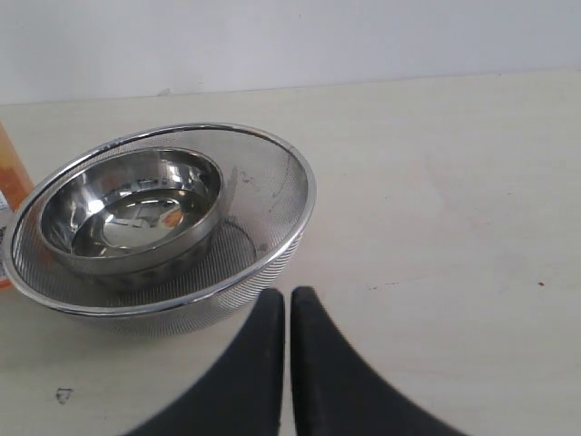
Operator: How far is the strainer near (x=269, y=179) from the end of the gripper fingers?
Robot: roughly 0.235 meters
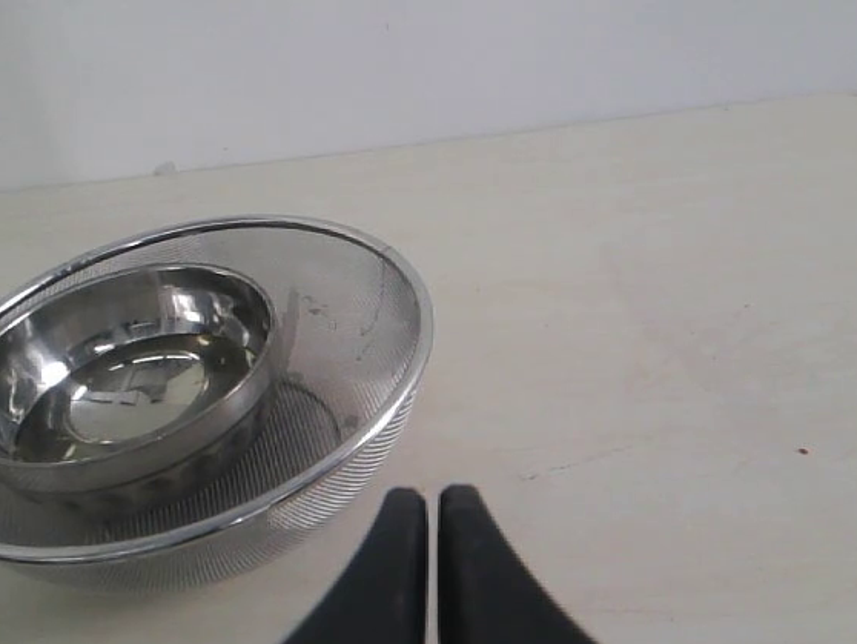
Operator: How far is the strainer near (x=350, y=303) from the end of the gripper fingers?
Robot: roughly 0.288 meters
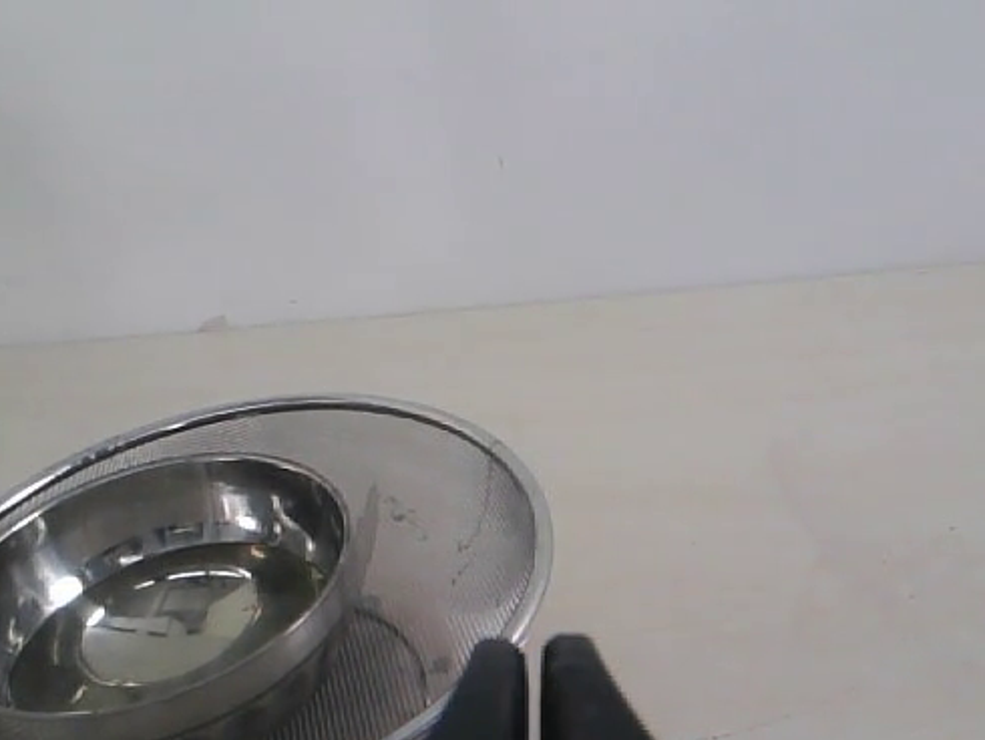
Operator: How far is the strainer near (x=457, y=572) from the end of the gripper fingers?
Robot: roughly 0.286 meters
